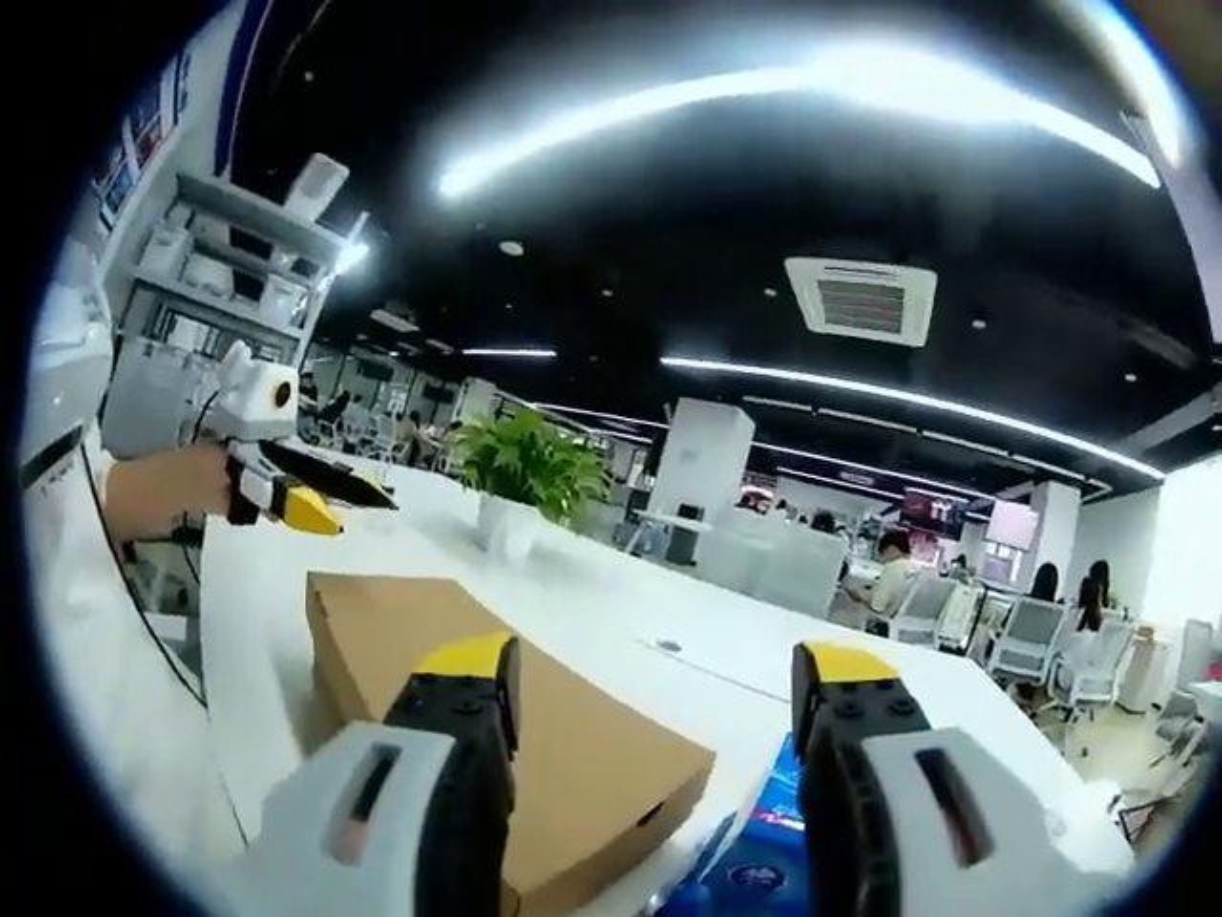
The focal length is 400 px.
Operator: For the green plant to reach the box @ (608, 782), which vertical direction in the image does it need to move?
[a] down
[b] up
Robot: a
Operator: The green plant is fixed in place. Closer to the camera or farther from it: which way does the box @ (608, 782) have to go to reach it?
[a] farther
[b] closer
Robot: a
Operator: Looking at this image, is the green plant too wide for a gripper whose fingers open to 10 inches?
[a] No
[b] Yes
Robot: a
